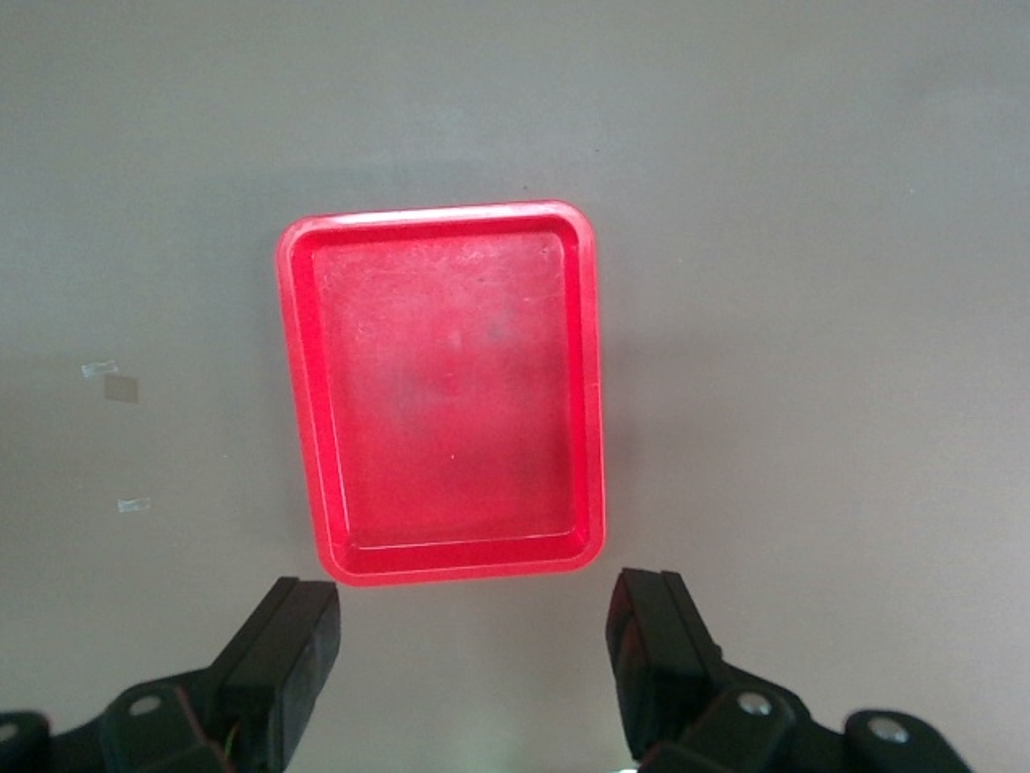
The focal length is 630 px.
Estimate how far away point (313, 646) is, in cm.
20.0
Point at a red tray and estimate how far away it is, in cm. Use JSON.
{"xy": [441, 326], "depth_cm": 55.3}
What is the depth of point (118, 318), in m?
0.544
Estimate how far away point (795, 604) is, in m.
0.628
